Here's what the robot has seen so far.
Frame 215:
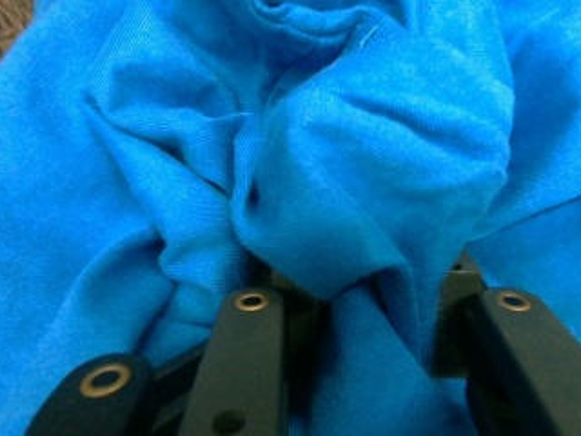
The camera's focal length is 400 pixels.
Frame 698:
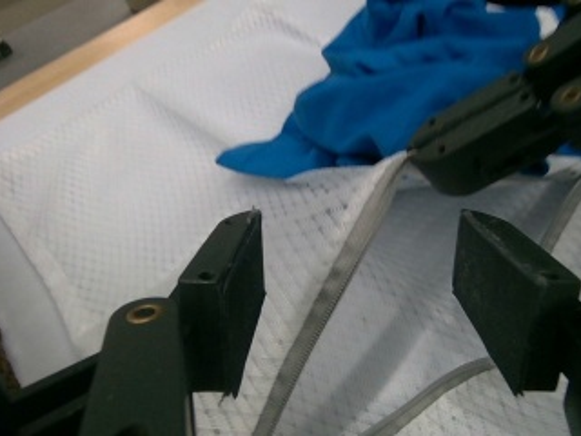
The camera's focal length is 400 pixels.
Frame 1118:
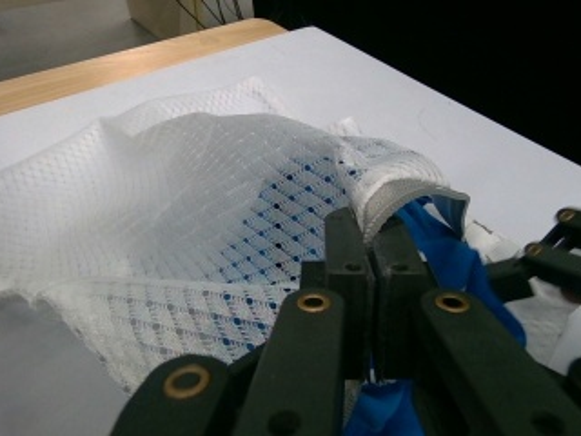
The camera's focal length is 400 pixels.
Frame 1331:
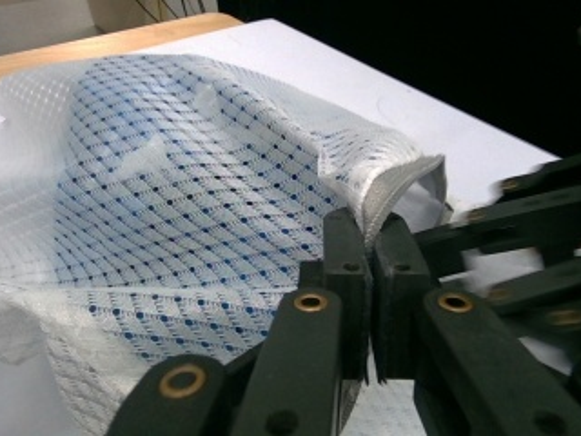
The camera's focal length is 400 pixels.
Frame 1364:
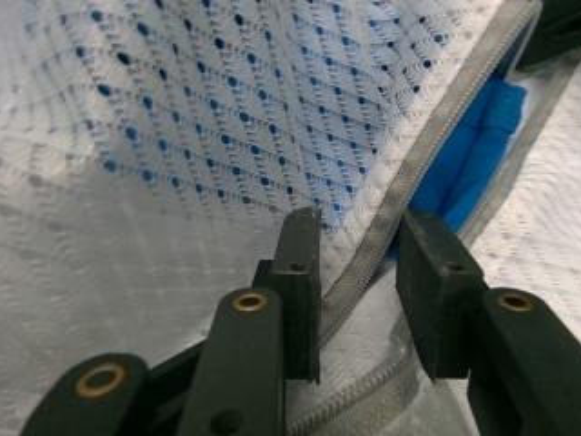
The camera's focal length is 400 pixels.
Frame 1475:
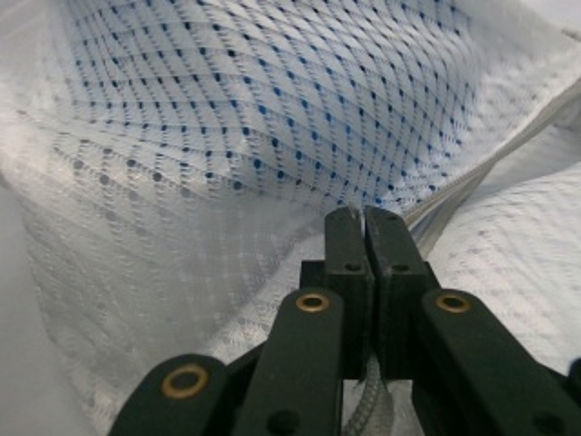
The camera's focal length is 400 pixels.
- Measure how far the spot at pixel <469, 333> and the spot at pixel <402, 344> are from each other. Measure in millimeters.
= 19
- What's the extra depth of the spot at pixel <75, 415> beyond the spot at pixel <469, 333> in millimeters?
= 47
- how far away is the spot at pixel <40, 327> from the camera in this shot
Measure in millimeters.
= 122
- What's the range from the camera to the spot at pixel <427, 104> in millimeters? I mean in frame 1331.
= 366
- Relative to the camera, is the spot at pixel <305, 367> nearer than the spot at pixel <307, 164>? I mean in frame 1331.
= yes
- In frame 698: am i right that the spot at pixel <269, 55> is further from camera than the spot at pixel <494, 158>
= yes
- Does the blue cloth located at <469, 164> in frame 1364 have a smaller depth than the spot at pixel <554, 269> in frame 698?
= no
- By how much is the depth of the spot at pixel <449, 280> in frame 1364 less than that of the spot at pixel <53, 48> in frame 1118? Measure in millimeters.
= 1572
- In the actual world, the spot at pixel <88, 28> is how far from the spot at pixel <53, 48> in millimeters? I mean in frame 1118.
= 206
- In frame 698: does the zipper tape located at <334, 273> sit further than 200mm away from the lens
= no
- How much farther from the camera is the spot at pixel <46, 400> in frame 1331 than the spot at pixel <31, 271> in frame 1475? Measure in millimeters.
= 50
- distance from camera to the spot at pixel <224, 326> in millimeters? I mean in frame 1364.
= 65
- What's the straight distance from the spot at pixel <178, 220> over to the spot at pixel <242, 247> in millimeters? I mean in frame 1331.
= 30
